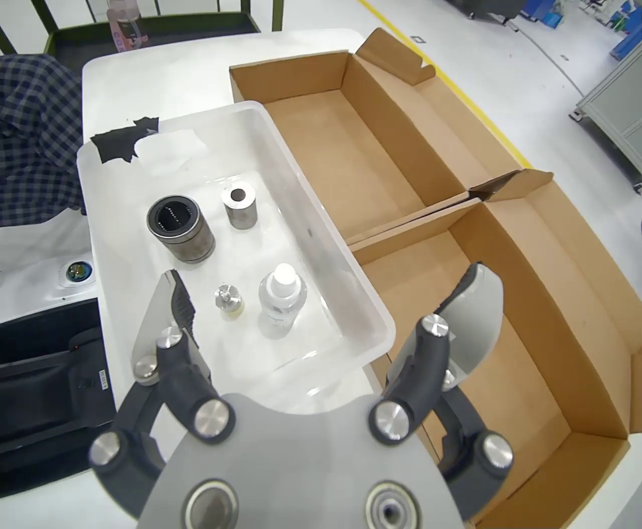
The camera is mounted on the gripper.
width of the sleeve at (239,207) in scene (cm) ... 3.5
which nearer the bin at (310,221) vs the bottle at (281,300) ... bottle
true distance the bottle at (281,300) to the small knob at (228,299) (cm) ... 8.4
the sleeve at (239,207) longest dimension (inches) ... 2.3
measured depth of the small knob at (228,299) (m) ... 0.232
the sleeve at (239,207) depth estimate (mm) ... 267
